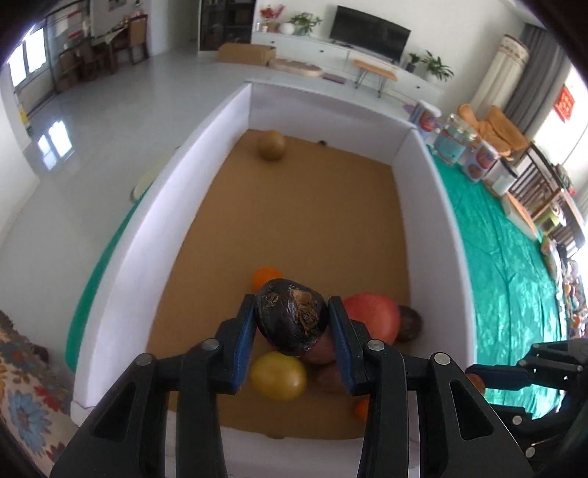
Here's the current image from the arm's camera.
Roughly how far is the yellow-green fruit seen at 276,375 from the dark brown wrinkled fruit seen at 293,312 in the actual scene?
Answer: approx. 9.3 centimetres
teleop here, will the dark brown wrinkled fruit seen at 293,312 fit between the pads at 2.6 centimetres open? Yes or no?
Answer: no
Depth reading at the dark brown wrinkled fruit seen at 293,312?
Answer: approx. 9.6 centimetres
